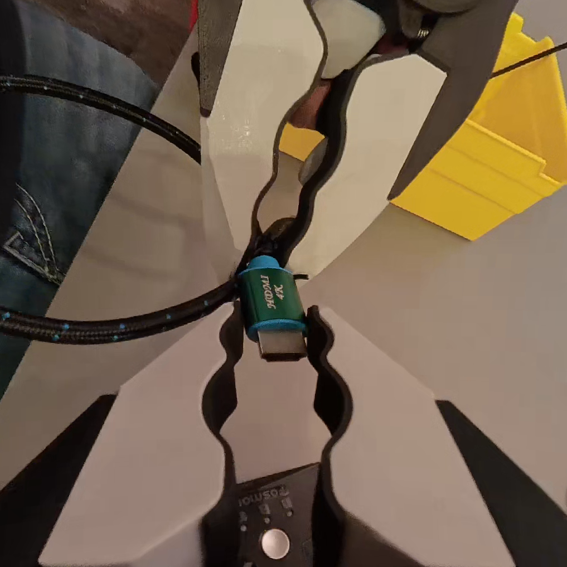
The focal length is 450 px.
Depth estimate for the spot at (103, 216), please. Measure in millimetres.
Approx. 311 mm
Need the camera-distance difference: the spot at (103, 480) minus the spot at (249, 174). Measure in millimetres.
Approx. -79 mm
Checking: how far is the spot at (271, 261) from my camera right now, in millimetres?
Approx. 153 mm
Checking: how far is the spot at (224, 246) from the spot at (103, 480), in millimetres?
Approx. 98 mm
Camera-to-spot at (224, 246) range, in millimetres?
Approx. 157 mm
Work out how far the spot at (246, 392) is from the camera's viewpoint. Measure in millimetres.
Approx. 282 mm
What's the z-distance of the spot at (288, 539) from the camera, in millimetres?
Approx. 213 mm
